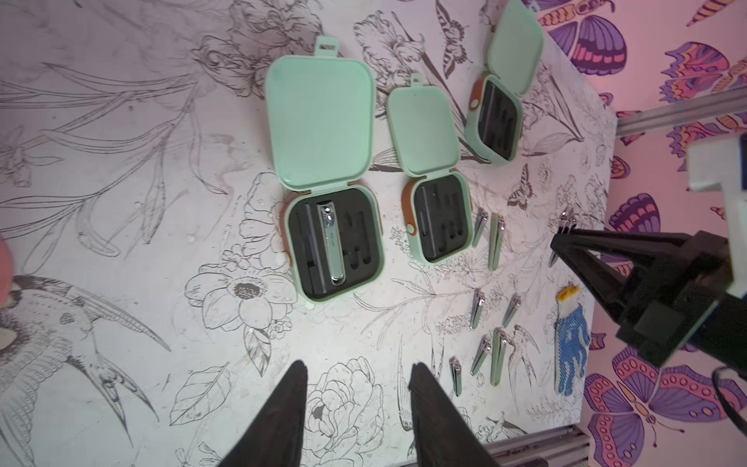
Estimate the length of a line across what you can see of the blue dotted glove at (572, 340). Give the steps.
Physical span ≈ 16.3 cm
Opposite edges: (572, 391), (573, 310)
Apparent span = √((573 − 572)² + (391 − 310)²) = 81 px
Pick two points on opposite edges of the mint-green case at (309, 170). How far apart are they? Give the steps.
Physical span ≈ 10.1 cm
Opposite edges: (276, 174), (370, 163)
Apparent span = √((370 − 276)² + (174 − 163)²) = 95 px
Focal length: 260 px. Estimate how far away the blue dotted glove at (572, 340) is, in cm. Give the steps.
Depth = focal length × physical span ÷ apparent span = 260 × 16.3 ÷ 81 = 52.3 cm
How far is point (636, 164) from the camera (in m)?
0.641
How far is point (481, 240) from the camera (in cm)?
42.0
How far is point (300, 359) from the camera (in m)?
0.281
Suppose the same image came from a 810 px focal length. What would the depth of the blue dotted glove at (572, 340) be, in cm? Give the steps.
Depth = focal length × physical span ÷ apparent span = 810 × 16.3 ÷ 81 = 163.0 cm
